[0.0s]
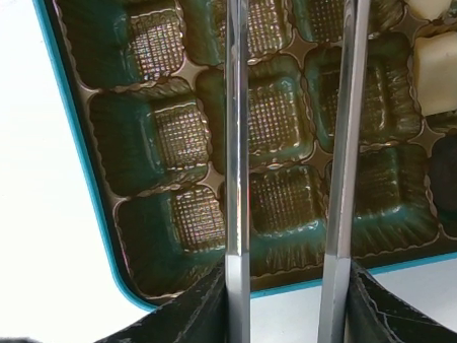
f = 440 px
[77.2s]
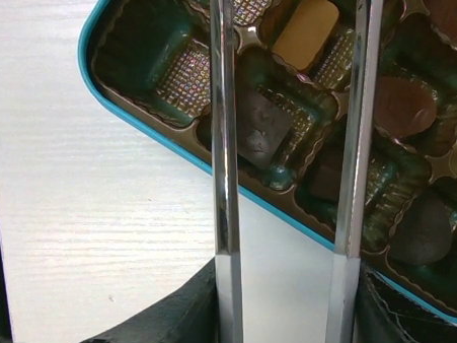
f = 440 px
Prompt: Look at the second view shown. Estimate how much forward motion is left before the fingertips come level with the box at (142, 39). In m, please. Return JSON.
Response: {"answer_m": 0.082}

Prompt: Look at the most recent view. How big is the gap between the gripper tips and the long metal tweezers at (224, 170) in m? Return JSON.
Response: {"answer_m": 0.048}

